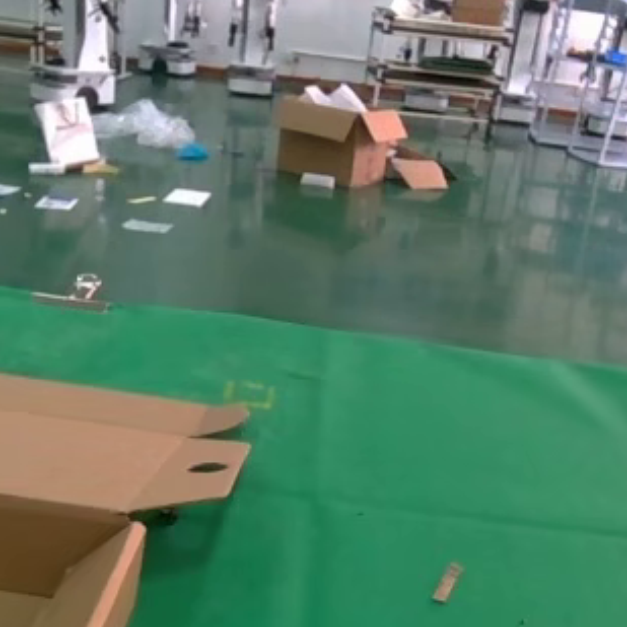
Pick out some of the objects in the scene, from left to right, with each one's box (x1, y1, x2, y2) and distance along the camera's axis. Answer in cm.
metal clip: [32, 274, 110, 312], 79.5 cm
small cardboard scrap: [34, 97, 101, 168], 384.9 cm
clear plastic bag: [93, 99, 195, 150], 490.0 cm

